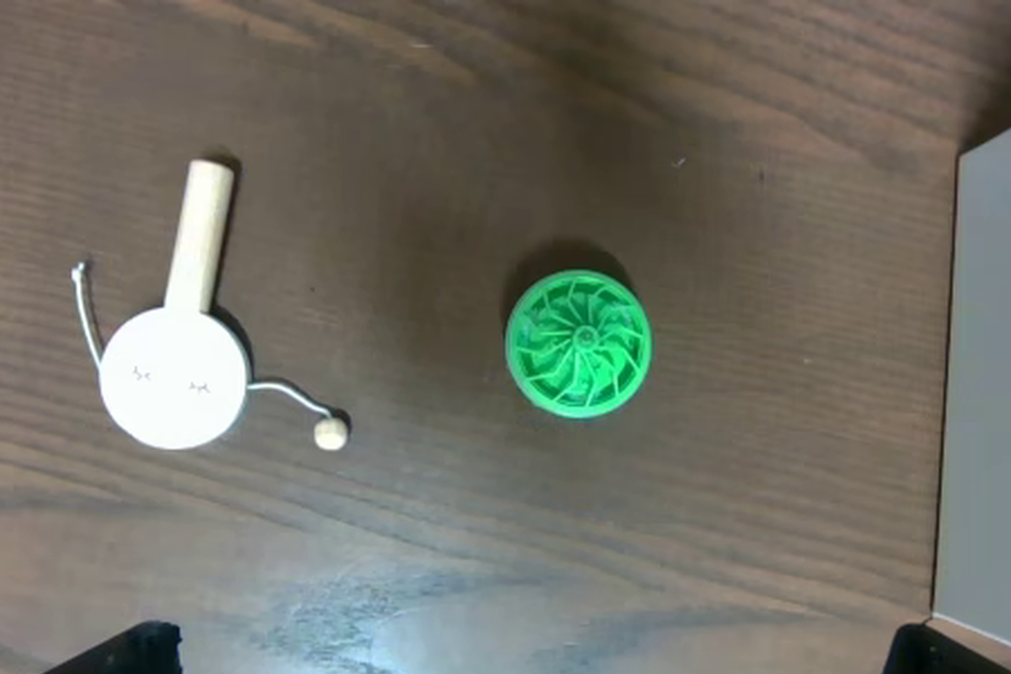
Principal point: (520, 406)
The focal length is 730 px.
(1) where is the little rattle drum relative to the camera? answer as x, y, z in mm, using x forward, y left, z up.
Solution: 258, 124, 14
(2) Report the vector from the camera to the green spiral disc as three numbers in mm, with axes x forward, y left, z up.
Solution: 252, -19, 27
